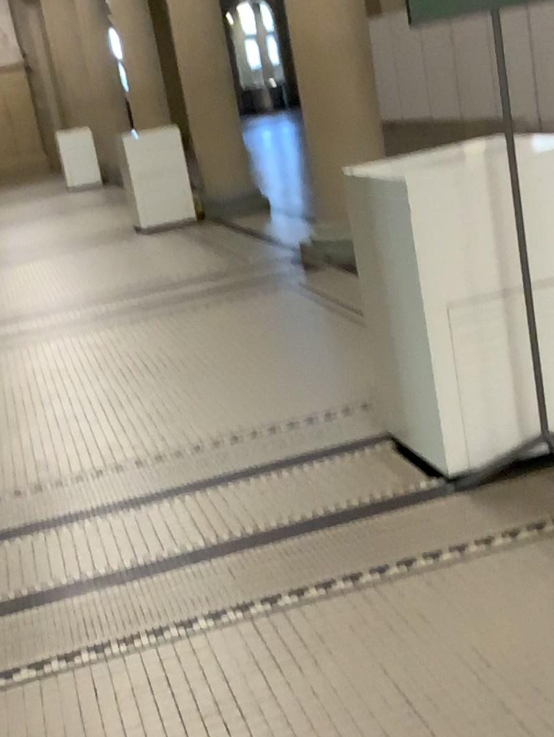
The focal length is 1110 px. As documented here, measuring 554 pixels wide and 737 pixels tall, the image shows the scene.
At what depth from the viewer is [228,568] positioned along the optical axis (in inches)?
128

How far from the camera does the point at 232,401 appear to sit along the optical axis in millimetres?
4765

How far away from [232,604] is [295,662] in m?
0.39

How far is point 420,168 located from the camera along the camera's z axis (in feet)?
11.1

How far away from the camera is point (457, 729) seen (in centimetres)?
231

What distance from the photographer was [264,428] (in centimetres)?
439

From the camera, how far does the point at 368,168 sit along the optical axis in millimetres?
3439

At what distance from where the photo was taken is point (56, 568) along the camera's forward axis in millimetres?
3463

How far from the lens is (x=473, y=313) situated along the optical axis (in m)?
3.52

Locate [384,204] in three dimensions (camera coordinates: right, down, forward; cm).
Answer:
(33, -51, 347)

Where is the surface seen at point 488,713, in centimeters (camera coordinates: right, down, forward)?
(44, 73, 234)

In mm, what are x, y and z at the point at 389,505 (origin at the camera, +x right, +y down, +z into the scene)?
(350, 430, 3479)

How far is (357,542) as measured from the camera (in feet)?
10.7
